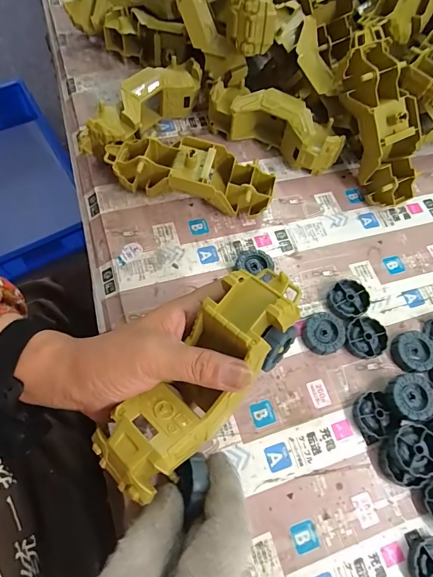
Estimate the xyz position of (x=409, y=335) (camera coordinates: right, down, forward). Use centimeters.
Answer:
(18.5, 4.5, 36.1)

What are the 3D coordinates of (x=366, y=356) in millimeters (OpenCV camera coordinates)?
(141, 64, 353)

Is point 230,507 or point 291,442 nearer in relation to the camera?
point 230,507

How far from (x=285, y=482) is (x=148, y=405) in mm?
150

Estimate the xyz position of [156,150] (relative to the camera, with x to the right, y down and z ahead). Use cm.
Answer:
(-6.4, -14.7, 39.1)

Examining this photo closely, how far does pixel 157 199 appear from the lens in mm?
414

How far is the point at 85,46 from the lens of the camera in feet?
1.722

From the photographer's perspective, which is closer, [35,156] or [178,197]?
[178,197]

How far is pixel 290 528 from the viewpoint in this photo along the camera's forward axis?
302 millimetres

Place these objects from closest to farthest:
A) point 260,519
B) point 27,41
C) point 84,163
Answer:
1. point 260,519
2. point 84,163
3. point 27,41

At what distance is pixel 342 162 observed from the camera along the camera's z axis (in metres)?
0.465

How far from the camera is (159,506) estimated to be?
0.767ft

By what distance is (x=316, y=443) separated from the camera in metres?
0.327

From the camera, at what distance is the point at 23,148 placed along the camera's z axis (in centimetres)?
136.9

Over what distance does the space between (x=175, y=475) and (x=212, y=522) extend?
0.145ft

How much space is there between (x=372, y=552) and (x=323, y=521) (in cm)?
4.3

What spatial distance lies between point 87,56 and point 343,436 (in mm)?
569

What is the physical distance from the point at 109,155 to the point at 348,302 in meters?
0.287

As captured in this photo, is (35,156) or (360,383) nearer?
(360,383)

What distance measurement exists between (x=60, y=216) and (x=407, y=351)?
1.302m

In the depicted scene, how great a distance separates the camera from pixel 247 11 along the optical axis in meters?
0.373

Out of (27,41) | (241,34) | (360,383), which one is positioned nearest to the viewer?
(360,383)

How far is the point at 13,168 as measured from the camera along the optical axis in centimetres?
135.0
